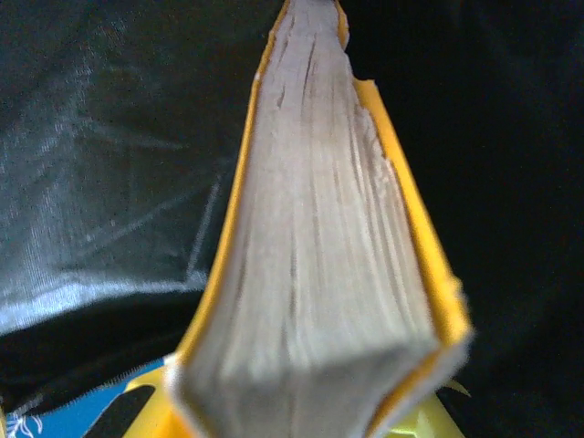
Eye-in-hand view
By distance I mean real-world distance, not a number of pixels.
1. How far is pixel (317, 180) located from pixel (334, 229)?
around 11 mm
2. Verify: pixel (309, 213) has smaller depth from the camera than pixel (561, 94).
yes
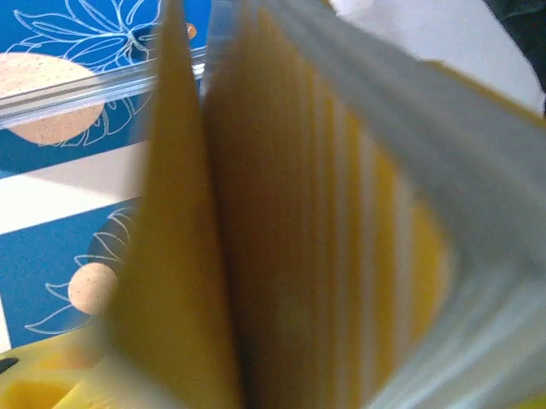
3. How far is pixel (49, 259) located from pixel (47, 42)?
around 378 mm
